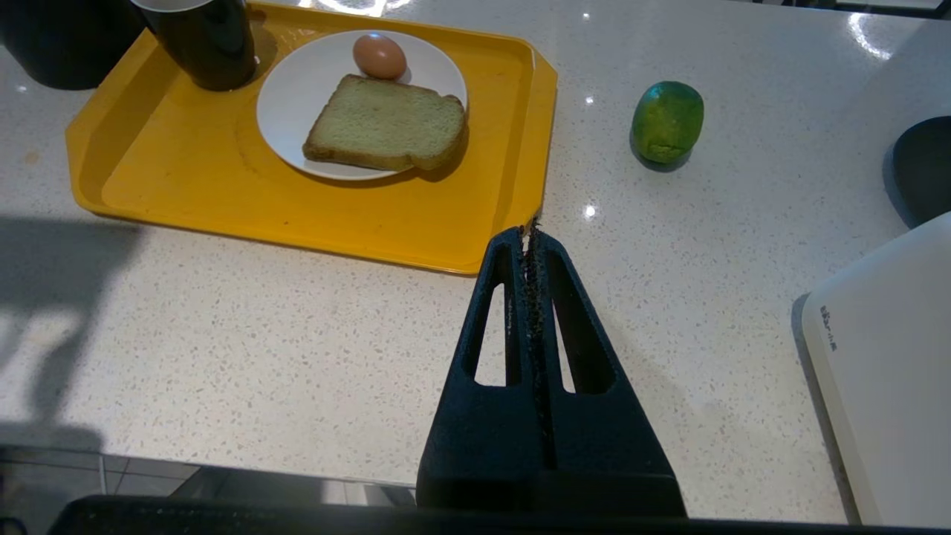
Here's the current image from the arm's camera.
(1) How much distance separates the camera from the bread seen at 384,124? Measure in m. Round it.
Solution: 0.43 m
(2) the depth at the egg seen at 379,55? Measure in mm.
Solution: 466 mm
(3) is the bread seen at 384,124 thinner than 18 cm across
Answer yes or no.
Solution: yes
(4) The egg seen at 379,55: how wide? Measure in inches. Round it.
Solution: 2 in
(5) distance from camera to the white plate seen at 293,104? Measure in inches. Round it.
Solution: 18 in
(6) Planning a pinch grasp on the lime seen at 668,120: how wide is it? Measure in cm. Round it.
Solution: 6 cm
